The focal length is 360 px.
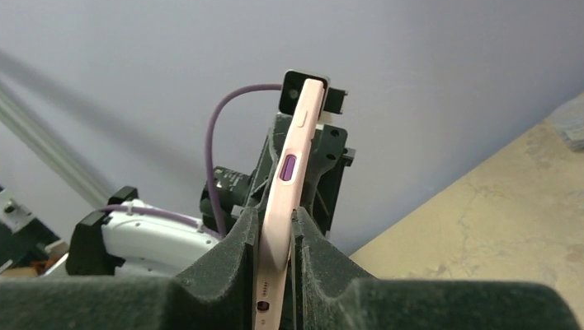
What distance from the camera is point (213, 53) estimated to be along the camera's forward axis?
2.119ft

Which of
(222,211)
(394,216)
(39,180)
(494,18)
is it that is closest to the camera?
(222,211)

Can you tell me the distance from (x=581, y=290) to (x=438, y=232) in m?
0.23

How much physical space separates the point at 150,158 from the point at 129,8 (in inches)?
10.92

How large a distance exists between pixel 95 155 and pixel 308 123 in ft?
2.21

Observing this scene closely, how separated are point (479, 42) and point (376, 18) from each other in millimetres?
179

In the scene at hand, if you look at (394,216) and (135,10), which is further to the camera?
(394,216)

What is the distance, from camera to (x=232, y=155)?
0.70 m

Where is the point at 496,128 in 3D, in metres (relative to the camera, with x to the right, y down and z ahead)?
(0.368, -0.065, 0.656)

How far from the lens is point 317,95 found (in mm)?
213

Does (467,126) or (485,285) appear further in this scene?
(467,126)

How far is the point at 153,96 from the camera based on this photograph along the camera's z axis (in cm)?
67.6

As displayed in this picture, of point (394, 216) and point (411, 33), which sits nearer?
point (411, 33)

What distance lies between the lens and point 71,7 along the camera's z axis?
2.088 ft

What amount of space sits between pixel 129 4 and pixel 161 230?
44.6 cm

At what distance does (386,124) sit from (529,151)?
22.9cm

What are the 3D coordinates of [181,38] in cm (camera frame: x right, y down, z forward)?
(-19.9, -22.7, 64.1)

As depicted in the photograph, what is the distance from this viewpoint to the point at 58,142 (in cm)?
71.9

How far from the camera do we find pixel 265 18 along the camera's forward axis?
0.62 metres

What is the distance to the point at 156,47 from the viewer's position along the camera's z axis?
0.65m

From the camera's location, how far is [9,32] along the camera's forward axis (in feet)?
2.16

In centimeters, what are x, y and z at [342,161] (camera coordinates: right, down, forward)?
(4.3, -0.3, 30.9)

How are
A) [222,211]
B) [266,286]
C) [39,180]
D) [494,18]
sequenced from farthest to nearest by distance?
1. [39,180]
2. [494,18]
3. [222,211]
4. [266,286]
